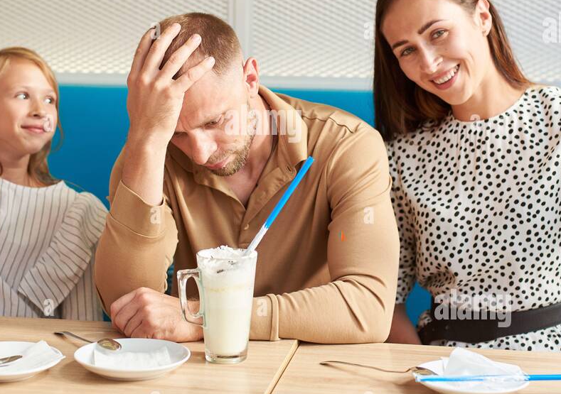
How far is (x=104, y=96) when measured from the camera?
225 centimetres

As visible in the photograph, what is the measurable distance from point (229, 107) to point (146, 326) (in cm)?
43

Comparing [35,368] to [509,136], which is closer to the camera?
[35,368]

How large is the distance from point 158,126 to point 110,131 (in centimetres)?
89

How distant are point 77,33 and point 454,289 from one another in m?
1.35

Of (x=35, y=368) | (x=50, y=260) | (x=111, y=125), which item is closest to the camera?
(x=35, y=368)

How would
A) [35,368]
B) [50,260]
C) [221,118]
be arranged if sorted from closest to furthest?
1. [35,368]
2. [221,118]
3. [50,260]

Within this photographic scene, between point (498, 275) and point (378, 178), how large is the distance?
1.20 feet

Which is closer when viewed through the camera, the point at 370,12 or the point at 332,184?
the point at 332,184

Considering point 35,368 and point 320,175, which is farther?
point 320,175

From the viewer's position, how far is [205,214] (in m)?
1.61

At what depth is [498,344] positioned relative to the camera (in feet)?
5.51

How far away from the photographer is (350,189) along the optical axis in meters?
1.50

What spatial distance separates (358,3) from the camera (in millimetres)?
2330

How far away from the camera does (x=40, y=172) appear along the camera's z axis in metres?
2.01

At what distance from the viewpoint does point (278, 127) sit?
5.27 feet

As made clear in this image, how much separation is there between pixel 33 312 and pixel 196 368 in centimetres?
78

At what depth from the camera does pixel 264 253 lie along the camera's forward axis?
1.60 meters

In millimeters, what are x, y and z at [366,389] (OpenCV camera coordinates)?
(109, 244, 1090)

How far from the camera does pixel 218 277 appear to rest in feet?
3.84

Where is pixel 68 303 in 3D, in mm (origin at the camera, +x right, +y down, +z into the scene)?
(-463, 233, 1858)

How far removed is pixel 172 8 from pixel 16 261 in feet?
3.05

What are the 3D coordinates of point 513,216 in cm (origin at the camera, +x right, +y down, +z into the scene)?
(46, 4, 170)
